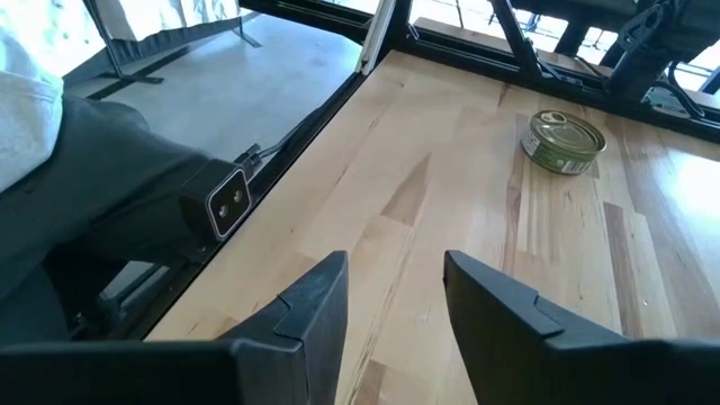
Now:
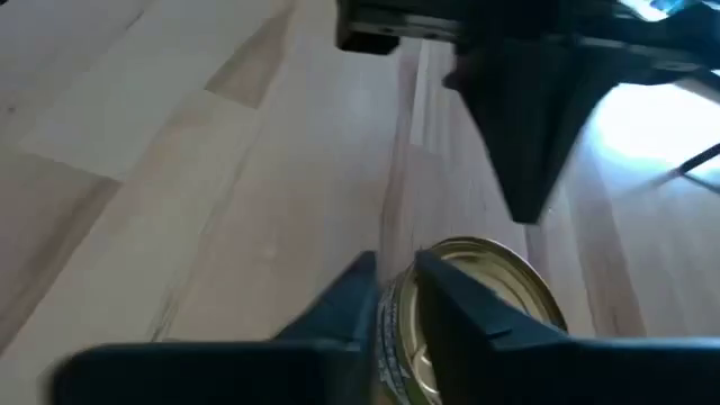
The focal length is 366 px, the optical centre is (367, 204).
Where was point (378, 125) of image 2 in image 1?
[492, 234]
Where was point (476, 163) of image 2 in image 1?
[573, 262]
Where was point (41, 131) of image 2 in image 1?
[304, 241]
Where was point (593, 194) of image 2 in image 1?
[695, 291]
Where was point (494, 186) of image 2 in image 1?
[589, 280]
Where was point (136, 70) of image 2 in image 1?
[344, 205]
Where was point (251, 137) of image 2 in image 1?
[409, 244]
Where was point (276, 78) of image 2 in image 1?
[421, 205]
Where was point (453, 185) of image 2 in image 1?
[553, 278]
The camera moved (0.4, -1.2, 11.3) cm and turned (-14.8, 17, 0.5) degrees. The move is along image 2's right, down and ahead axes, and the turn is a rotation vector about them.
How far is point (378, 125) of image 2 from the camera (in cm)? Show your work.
Same point in image 1: (492, 234)
Lens distortion: small
With the camera's turn undone = (492, 234) rotated by (14.8, -17, -0.5) degrees = (379, 138)
Shift in y = 138 - 125 = 13 px
Pixels from centre = 138 - 204 = -66 px
Depth = (focal length · move down - pixels from centre · move ahead) / shift = (366 · (-1.2) - (-66) · 11.3) / 13 = (-439.2 - (-745.8)) / 13 = 306.6 / 13 = 23.6 cm
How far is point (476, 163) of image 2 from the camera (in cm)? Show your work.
Same point in image 1: (573, 262)
Lens distortion: small
With the camera's turn undone = (573, 262) rotated by (14.8, -17, -0.5) degrees = (446, 164)
Shift in x = 446 - 476 = -30 px
Pixels from centre = 446 - 367 = 79 px
Depth = (focal length · move right - pixels from centre · move ahead) / shift = (366 · 0.4 - 79 · 11.3) / (-30) = (146.4 - 892.7) / (-30) = -746.3 / (-30) = 24.9 cm
